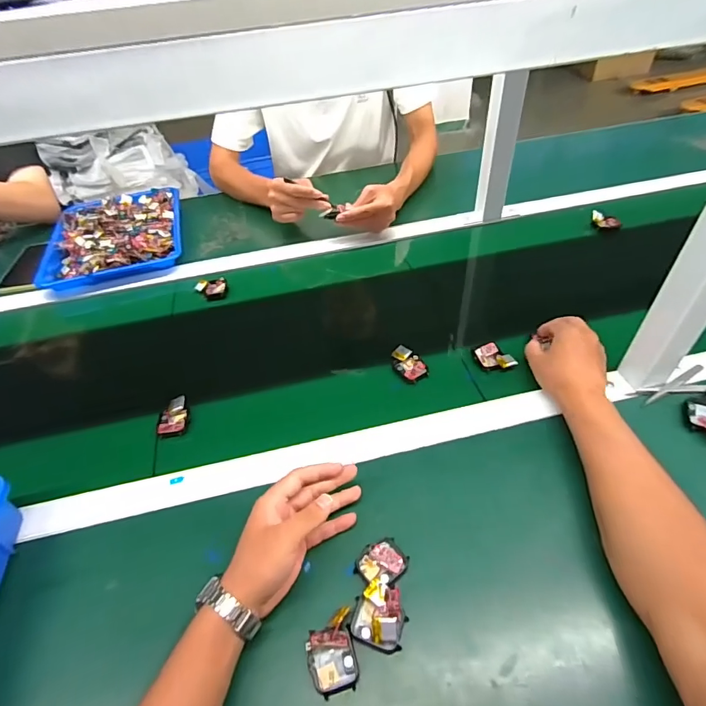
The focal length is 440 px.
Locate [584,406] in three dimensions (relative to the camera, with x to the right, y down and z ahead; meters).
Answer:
(0.246, 0.057, 0.467)

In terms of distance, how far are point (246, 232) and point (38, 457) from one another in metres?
0.566

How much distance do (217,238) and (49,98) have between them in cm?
49.2

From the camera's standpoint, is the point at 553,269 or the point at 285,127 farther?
the point at 285,127

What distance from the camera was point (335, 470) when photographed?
16.86 inches

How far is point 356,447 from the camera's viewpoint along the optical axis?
514 mm

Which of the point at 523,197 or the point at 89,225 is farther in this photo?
the point at 523,197

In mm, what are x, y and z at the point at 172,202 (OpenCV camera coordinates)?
(-376, -312, 911)

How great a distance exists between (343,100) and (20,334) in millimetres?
850

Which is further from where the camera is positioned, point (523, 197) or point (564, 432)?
point (523, 197)

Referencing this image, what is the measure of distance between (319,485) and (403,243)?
90.4 cm

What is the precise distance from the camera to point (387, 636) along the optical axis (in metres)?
0.365

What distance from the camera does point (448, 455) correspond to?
1.676 feet

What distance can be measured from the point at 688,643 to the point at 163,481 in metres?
0.490

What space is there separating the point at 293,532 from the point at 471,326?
2.346 feet

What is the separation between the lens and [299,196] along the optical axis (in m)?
0.769

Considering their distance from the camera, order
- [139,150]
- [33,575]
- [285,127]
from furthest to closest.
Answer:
[139,150] → [285,127] → [33,575]

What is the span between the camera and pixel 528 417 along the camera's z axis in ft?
1.686

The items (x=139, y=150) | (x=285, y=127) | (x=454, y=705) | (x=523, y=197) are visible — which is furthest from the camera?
(x=523, y=197)

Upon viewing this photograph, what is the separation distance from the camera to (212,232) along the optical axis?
856mm

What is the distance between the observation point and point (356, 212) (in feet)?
2.477

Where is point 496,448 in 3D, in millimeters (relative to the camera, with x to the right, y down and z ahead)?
(167, 111, 509)

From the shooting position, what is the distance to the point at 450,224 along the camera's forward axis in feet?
2.691
